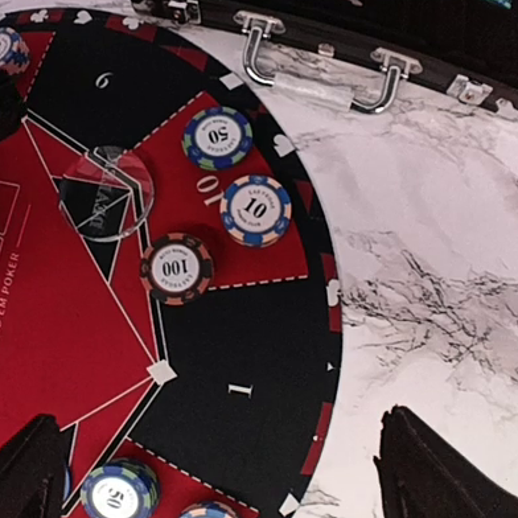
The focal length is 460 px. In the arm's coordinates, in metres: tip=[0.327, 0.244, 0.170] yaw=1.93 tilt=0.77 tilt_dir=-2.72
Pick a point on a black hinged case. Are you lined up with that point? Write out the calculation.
Black hinged case: at (459, 46)
Going straight down, the gripper lands at: (237, 389)
Gap right in the picture ≈ 0.163 m
Gap up in the picture ≈ 0.215 m
Picture right, in the arm's axes = (cos(yaw), sin(yaw)) = (cos(1.93), sin(1.93)) = (-0.352, 0.936)
Picture up, in the arm's axes = (-sin(yaw), cos(yaw)) = (-0.936, -0.352)
Move = gap right · picture right + gap up · picture up = 0.163 · (-0.352, 0.936) + 0.215 · (-0.936, -0.352) = (-0.259, 0.077) m
Goal = tip + move = (0.327, 0.244) + (-0.259, 0.077) = (0.068, 0.321) m
Length of the move = √((-0.259)² + 0.077²) = 0.270 m
Lined up (within 0.02 m)? 0.270 ≥ 0.02, so no
